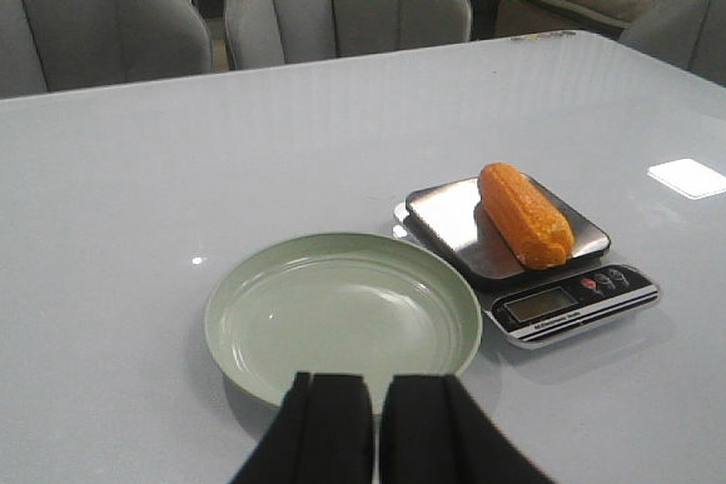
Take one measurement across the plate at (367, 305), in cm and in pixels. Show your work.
Physical size ≈ 19.4 cm
Edge pixels: (207, 309), (481, 333)
Apparent size = sqrt((481 - 207)^2 + (333 - 309)^2) = 275 px
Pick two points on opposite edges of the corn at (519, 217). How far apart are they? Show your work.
Physical size ≈ 4.5 cm
Edge pixels: (500, 231), (547, 198)
Apparent size = sqrt((547 - 500)^2 + (231 - 198)^2) = 57 px
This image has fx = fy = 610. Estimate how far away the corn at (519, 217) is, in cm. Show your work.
Depth = focal length * physical size / apparent size = 610 * 4.5 / 57 = 48.2 cm
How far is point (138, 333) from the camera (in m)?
0.46
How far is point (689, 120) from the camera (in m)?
0.81
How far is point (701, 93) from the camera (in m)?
0.89
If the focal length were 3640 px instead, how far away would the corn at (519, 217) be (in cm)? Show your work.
Depth = focal length * physical size / apparent size = 3640 * 4.5 / 57 = 287.4 cm
